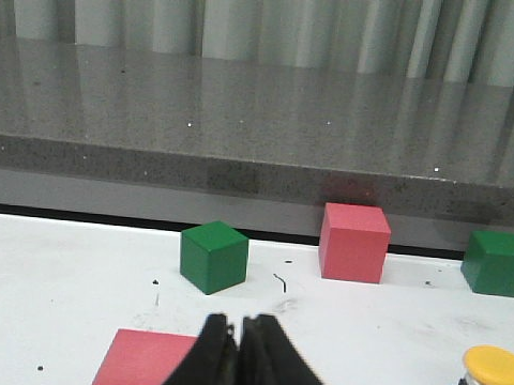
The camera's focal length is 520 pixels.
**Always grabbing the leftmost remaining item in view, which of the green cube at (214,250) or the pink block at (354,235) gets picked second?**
The pink block

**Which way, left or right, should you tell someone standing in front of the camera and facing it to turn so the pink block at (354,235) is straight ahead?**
Left

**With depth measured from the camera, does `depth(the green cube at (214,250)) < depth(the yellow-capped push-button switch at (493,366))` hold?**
No

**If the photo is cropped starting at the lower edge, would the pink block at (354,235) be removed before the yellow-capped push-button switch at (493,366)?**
No

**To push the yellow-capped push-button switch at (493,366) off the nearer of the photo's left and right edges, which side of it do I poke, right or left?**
Left

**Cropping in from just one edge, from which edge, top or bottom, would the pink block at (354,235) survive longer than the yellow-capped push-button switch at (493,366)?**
Bottom

